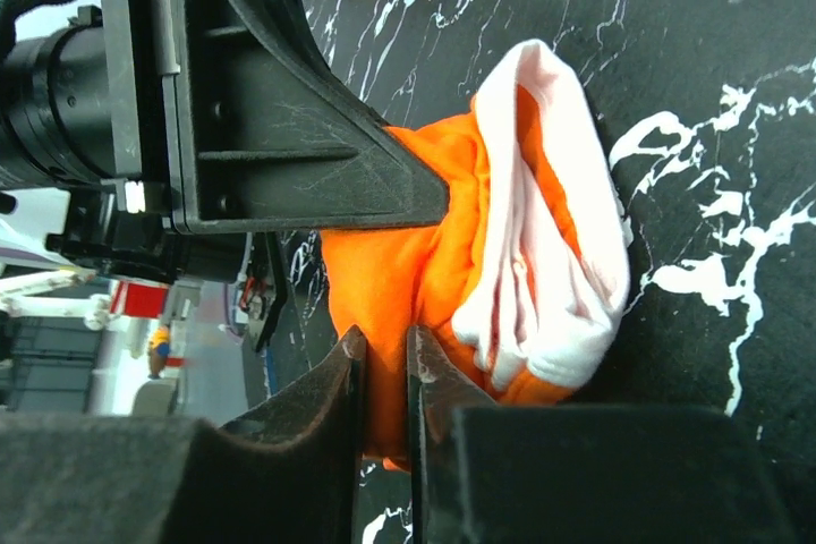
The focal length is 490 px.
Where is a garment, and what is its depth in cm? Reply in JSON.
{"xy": [508, 277], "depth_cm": 13.1}
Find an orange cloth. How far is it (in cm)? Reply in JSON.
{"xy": [405, 272], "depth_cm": 14.6}
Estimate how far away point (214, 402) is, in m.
0.54
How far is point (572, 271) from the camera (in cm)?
12.4
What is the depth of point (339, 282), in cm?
15.7
